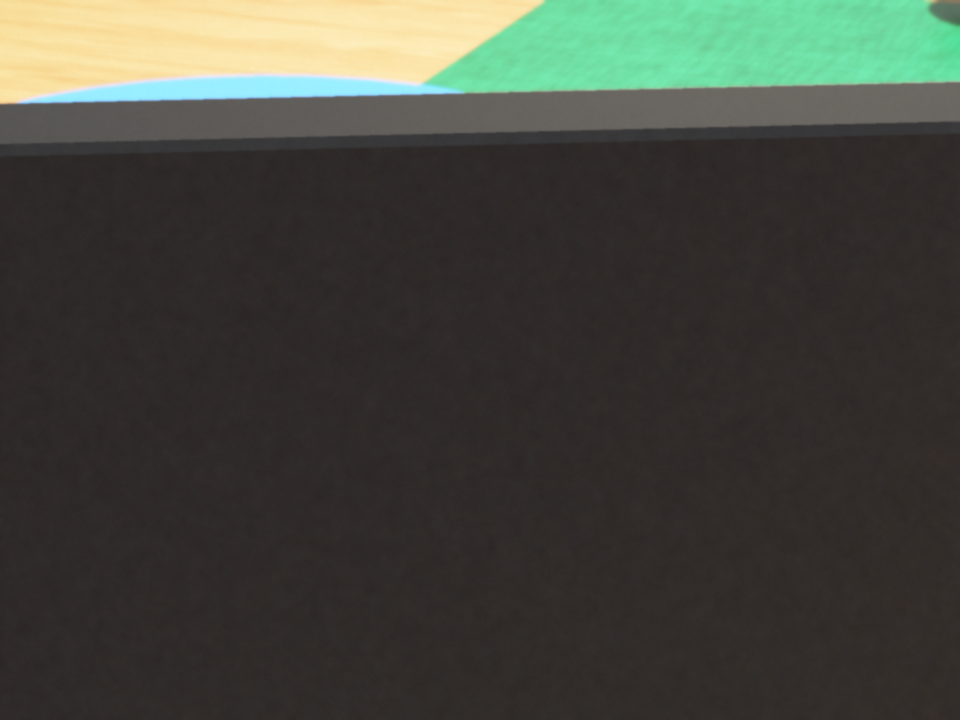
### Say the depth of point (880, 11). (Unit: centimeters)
113.6 cm.

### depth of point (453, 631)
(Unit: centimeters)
42.4 cm.

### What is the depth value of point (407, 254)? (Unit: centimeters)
34.9 cm.

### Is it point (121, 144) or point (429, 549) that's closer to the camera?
Point (121, 144).

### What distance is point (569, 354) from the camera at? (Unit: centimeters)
36.8 cm.

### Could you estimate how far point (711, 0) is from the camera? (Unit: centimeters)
115.5 cm.

